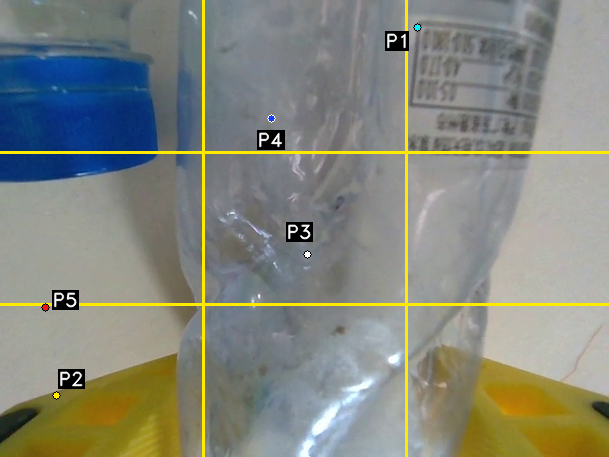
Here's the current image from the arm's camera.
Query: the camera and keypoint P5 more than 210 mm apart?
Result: nope
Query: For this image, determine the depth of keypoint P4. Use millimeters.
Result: 90 mm
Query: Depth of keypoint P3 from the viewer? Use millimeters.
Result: 83 mm
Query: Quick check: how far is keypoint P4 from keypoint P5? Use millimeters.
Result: 77 mm
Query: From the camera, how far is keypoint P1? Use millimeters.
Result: 89 mm
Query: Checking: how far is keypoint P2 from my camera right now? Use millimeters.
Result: 68 mm
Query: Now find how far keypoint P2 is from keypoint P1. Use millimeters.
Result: 109 mm
